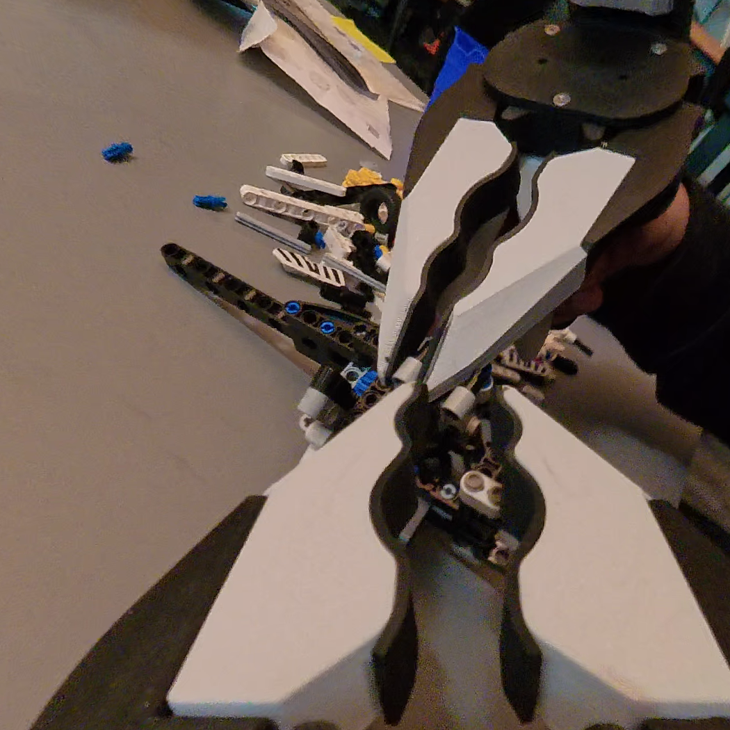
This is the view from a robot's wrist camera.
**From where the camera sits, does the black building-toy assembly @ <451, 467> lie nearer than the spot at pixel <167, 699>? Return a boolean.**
False

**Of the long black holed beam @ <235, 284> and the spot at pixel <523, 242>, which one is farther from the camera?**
The long black holed beam @ <235, 284>

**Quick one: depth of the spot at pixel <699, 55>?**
1.522 metres

